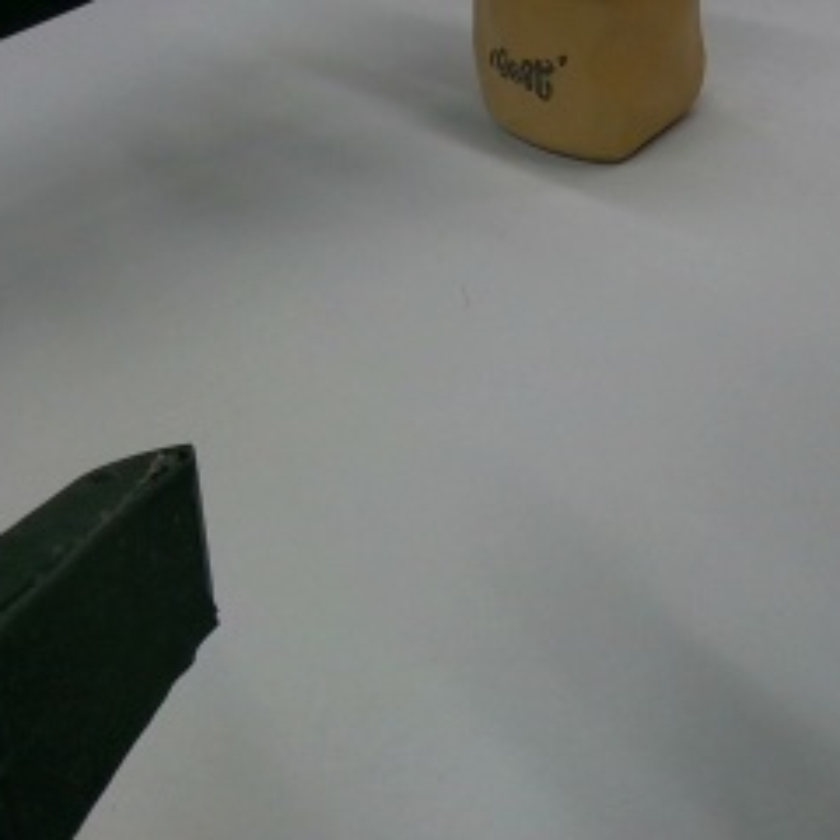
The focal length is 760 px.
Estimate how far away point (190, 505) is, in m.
0.08
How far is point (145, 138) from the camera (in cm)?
35.8
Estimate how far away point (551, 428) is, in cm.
19.8
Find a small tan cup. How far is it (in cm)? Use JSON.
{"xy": [586, 61], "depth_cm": 24.6}
